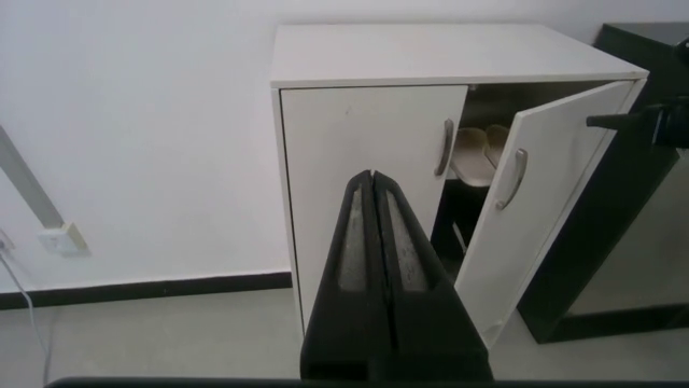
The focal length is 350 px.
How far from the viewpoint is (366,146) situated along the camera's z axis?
0.519m

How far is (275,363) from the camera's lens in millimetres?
998

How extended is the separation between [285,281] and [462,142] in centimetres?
71.5

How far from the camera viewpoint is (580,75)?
500 millimetres

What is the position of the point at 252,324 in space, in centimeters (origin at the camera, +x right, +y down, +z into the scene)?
(-27.6, 39.1, 107.7)

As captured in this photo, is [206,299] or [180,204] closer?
[180,204]

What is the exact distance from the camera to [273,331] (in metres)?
1.063

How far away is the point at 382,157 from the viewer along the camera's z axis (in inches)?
21.17

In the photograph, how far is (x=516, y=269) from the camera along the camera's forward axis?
0.736 m

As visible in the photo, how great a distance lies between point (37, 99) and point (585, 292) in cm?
132.2

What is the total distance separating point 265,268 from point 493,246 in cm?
73.4

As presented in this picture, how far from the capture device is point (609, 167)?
74.4 centimetres

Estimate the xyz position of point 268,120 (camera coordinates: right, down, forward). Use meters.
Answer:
(-0.168, -0.177, 0.798)

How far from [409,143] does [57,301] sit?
1.209 metres

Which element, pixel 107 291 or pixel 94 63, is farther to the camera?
pixel 107 291

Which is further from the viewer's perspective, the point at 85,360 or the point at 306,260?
the point at 85,360

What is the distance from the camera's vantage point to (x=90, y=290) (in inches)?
42.27

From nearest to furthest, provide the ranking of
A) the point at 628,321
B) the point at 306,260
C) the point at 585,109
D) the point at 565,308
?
the point at 585,109 < the point at 306,260 < the point at 565,308 < the point at 628,321

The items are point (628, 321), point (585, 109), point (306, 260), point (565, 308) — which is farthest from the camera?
point (628, 321)

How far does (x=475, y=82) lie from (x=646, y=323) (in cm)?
114.8

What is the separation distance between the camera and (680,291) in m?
1.011

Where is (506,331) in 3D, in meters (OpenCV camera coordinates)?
(0.511, 0.415, 1.081)

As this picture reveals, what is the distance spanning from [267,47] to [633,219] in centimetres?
81.6
